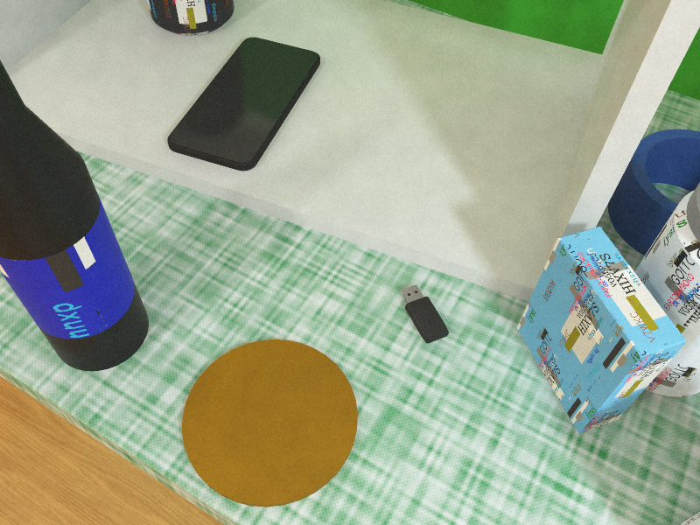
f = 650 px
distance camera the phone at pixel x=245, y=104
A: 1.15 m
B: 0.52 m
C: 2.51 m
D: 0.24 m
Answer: B: 0.52 m
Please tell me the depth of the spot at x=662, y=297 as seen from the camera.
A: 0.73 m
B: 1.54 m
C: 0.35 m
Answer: C: 0.35 m
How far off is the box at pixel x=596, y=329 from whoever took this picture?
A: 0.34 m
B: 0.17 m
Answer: A: 0.34 m
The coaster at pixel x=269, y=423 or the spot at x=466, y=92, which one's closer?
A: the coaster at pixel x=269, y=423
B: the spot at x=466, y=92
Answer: A: the coaster at pixel x=269, y=423
